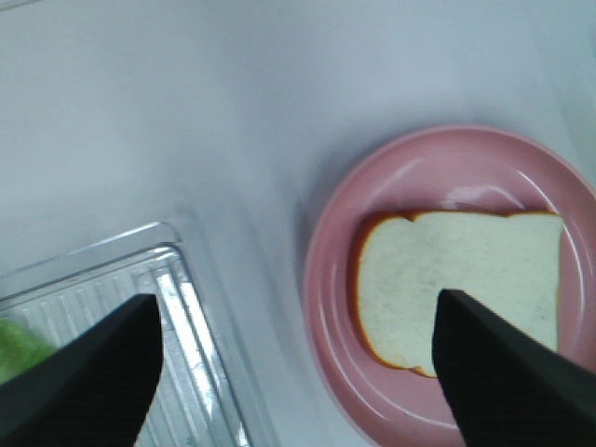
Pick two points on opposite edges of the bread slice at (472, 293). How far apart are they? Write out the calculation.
True span: about 13.1 cm
Endpoints: (349, 292), (556, 295)
Span in pixels = sqrt((556 - 349)^2 + (295 - 292)^2) = 207 px
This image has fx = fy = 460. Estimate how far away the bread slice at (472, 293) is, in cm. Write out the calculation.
Distance from the camera = focal length * true span / span in pixels = 460 * 13.1 / 207 = 29.1 cm
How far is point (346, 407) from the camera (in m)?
0.278
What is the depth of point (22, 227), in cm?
27.7
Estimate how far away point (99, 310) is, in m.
0.281
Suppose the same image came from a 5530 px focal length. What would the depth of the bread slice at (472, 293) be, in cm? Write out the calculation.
Distance from the camera = focal length * true span / span in pixels = 5530 * 13.1 / 207 = 350.0 cm
